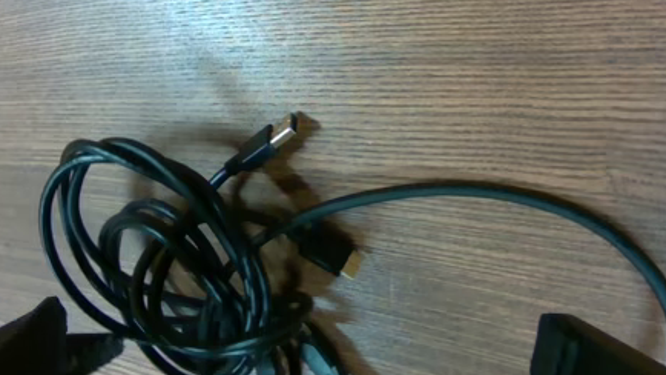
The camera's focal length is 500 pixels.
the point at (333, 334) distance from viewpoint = 10 in
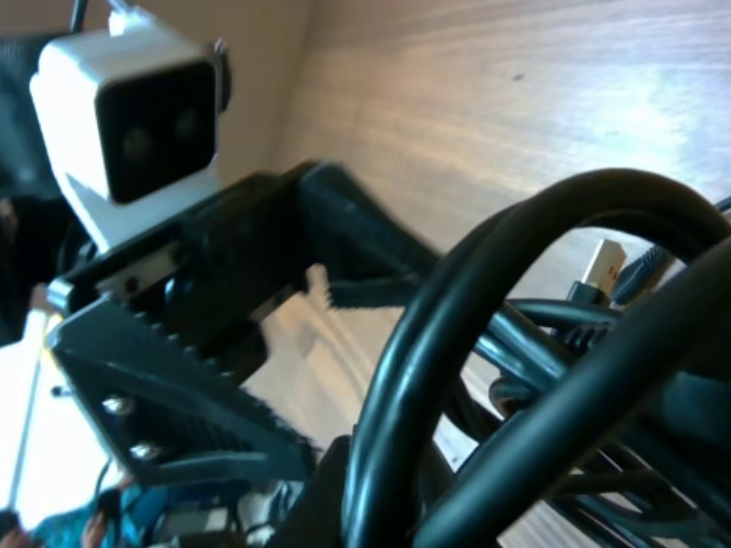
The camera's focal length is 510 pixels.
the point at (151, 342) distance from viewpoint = 5 in
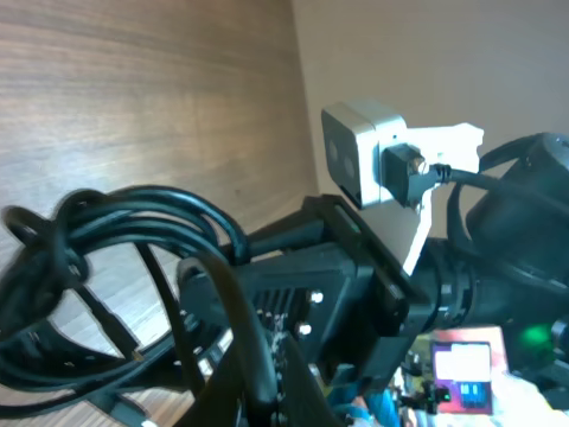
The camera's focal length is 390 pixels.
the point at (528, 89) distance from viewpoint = 30 in
